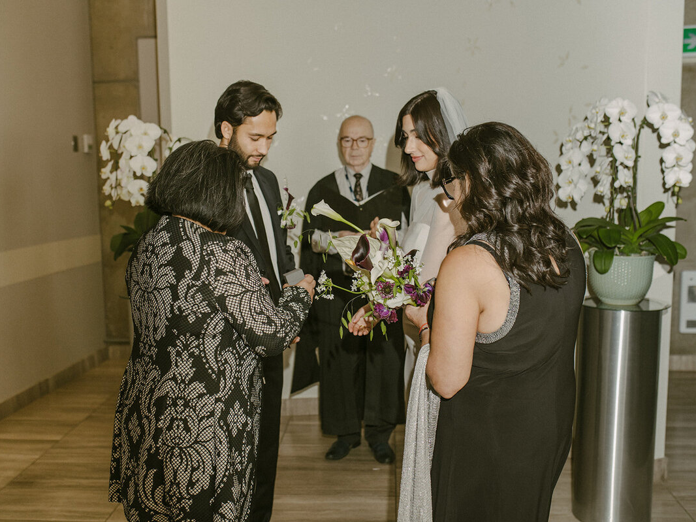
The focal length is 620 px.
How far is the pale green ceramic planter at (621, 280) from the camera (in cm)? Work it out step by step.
Endpoints: (587, 279), (652, 279)
True size ≈ 28.4 cm
Apparent size = 652 − 587 = 65 px
Distance from the camera = focal length × true size / apparent size = 620 × 28.4 / 65 = 270.9 cm
